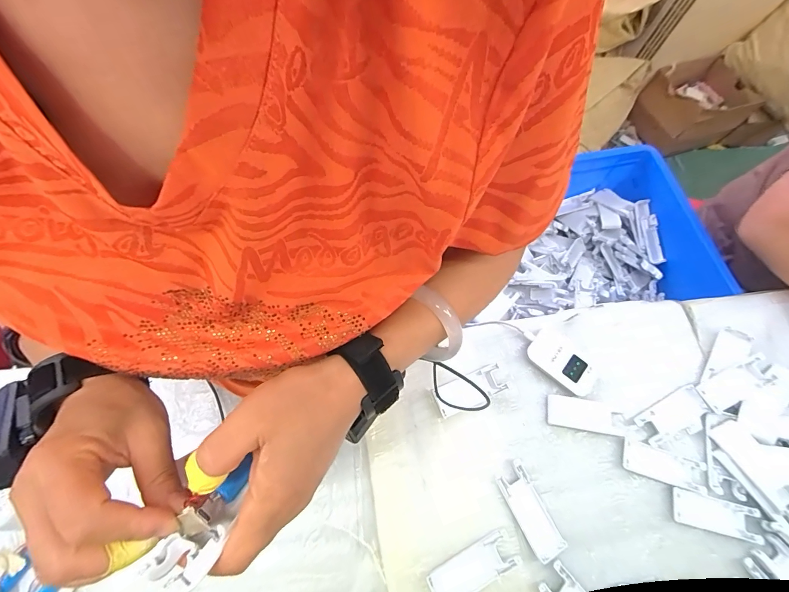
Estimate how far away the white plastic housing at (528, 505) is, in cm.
44.1
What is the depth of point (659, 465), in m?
0.47
